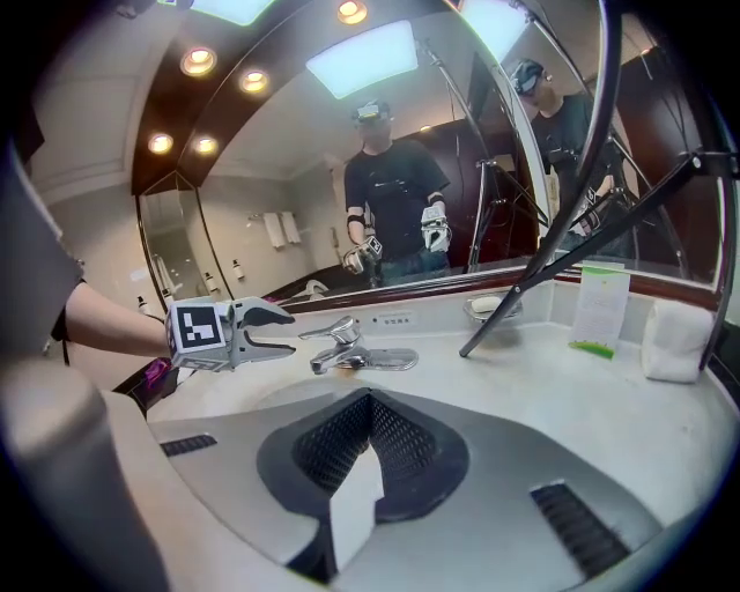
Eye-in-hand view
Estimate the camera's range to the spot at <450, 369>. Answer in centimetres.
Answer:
It's 29.4 centimetres away.
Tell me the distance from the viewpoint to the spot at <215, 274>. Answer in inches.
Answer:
Estimated at 44.2 inches.
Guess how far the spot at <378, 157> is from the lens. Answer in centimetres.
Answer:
76.6 centimetres, roughly.
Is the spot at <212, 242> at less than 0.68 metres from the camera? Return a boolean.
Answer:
false
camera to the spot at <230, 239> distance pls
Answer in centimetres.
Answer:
About 121.8 centimetres.
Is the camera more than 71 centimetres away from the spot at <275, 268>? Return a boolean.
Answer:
true
